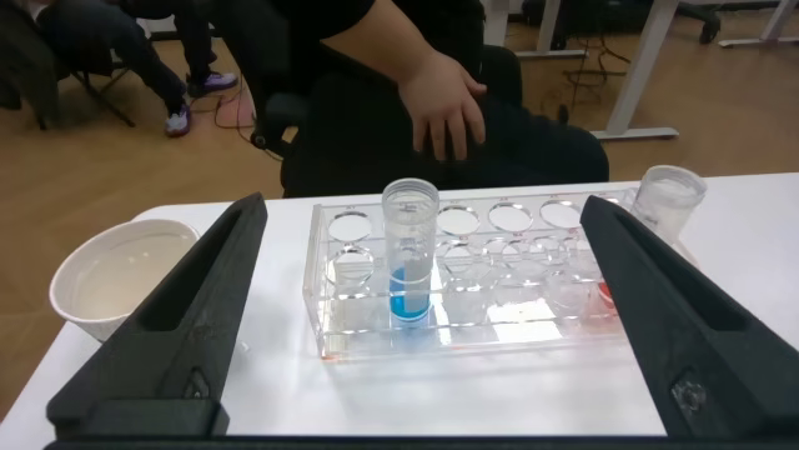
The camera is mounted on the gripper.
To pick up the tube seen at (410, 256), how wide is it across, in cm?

2.7 cm

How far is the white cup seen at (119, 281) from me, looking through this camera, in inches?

9.4 in

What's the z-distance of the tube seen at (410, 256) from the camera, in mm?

227 mm

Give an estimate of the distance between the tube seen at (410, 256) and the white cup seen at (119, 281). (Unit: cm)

17.4 cm

